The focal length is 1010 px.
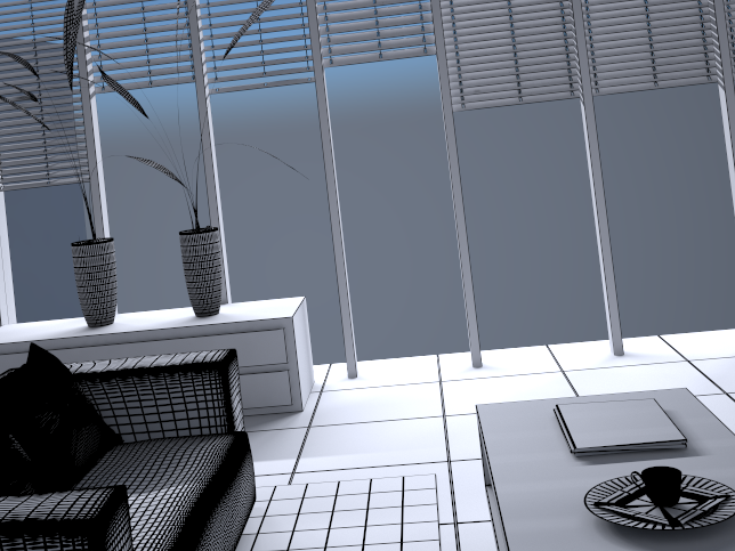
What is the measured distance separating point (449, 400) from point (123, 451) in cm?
181

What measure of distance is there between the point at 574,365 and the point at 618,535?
3.07 metres

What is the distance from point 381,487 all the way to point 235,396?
624 mm

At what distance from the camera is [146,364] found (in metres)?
3.64

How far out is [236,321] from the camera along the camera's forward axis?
4.91 meters

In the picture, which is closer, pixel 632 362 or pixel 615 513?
pixel 615 513

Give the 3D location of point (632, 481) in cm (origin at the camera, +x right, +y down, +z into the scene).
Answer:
(58, 45, 238)

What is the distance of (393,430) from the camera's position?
4.50m

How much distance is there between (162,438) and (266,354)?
1.34 meters

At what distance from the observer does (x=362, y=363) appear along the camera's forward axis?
5.80 meters

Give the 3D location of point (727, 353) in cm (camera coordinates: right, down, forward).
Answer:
(178, 36, 524)

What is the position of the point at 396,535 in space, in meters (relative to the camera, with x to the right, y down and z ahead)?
(0.09, 0.81, 3.39)

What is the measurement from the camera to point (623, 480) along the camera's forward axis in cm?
250

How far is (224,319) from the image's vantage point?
498 cm

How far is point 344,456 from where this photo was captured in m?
4.22

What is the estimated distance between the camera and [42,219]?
54.2ft

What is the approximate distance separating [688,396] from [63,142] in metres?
3.69

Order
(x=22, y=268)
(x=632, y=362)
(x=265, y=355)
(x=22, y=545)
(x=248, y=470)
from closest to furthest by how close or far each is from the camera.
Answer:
(x=22, y=545) < (x=248, y=470) < (x=265, y=355) < (x=632, y=362) < (x=22, y=268)

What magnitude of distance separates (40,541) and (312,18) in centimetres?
361

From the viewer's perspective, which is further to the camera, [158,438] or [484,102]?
[484,102]

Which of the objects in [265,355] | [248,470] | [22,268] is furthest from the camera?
[22,268]

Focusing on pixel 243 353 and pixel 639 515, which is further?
pixel 243 353

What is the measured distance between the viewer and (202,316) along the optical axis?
5.12 m
